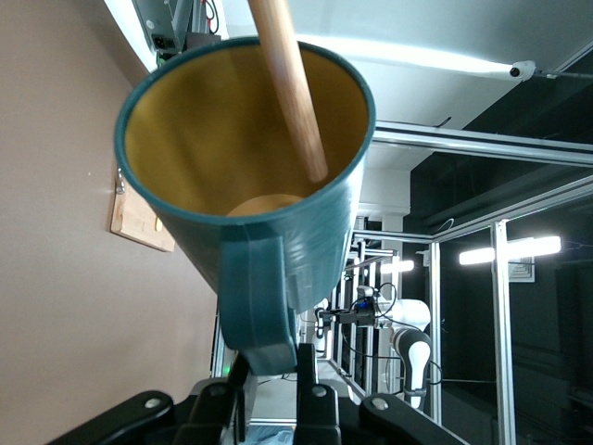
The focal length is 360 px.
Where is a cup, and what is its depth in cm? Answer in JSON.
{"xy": [205, 148], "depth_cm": 15.7}
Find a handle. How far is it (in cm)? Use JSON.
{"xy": [272, 19], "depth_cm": 10.2}
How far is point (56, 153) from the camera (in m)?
0.414
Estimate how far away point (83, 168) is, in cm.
47.9
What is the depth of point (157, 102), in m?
0.128
